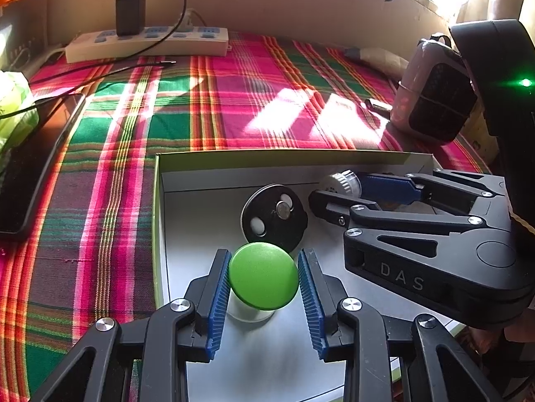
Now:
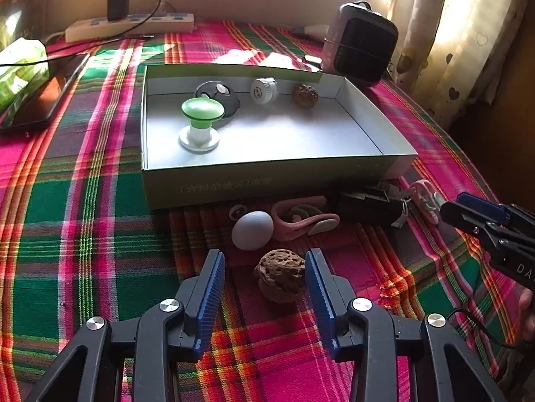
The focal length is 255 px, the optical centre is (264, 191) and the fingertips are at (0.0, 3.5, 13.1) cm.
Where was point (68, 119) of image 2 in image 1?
[52, 226]
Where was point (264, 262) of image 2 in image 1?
out of view
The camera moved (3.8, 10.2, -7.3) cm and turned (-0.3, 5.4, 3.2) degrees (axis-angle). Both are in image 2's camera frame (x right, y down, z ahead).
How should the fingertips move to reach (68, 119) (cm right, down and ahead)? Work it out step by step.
Match in image 1: (52, 226)
Lens distortion: too large to triangulate
Estimated depth ≈ 18.7 cm
Right of the camera ≈ -19.2 cm
Down from the camera ≈ -7.1 cm
From the fingertips = (right, down, depth) − fingertips = (-19.2, -7.1, 18.7) − (0.0, 3.5, 13.1) = (-19.2, -10.6, 5.6) cm
Is that point where the fingertips would close? no
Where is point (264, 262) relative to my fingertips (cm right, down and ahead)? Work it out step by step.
Match in image 1: out of view, so can't triangulate
Estimated depth ≈ 12.7 cm
Right of the camera = (x − centre x) × depth ÷ focal length = (264 − 264) × 12.7 ÷ 255 = 0.0 cm
Down from the camera = (y − centre y) × depth ÷ focal length = (262 − 191) × 12.7 ÷ 255 = 3.5 cm
From the fingertips = (right, down, depth) − fingertips = (0.0, 3.5, 12.7) − (0.0, 3.5, 13.1) = (0.0, 0.0, -0.4) cm
Is that point where the fingertips would close? yes
